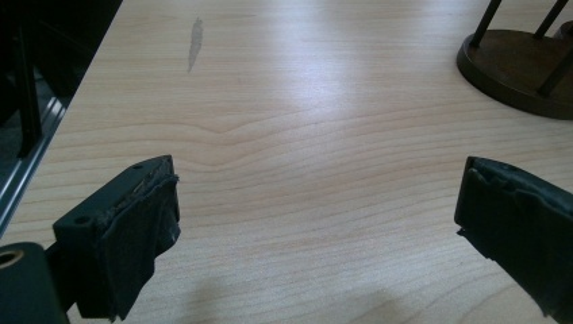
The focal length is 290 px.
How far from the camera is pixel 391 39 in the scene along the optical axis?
10.19 inches

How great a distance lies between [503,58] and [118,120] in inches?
10.77

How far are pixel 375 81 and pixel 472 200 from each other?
148 millimetres

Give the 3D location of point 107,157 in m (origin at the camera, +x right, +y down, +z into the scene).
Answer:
(-0.096, -0.003, 0.156)

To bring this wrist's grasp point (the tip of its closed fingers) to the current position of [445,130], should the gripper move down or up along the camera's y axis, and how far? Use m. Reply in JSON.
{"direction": "up", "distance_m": 0.022}

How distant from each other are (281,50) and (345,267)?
180mm

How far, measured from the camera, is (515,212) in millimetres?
71

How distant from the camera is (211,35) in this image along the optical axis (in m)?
0.251

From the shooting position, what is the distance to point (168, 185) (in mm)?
82

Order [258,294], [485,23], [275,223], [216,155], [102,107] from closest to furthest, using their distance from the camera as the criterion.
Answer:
[258,294] → [275,223] → [216,155] → [102,107] → [485,23]

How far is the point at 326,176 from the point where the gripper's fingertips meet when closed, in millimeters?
44

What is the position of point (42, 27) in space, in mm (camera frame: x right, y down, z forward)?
(-814, -449, 972)

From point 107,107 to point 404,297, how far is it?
19.4cm

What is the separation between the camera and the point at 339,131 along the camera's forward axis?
0.579 feet

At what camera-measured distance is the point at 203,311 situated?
0.108 metres

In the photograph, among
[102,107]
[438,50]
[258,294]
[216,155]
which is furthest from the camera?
[438,50]

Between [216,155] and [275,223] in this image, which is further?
[216,155]

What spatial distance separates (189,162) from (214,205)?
0.104 feet

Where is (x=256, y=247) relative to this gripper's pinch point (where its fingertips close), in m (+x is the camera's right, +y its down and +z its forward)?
(-0.023, 0.035, 0.014)

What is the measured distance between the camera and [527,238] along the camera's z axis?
6.9 cm

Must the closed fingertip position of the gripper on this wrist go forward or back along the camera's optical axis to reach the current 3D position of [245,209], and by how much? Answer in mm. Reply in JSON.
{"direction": "forward", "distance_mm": 26}

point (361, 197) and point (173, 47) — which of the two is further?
point (173, 47)

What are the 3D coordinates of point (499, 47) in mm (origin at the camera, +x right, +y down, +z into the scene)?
(169, -91, 231)

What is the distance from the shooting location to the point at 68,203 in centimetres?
13.6

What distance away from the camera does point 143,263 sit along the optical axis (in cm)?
7.3

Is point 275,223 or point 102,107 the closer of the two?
point 275,223
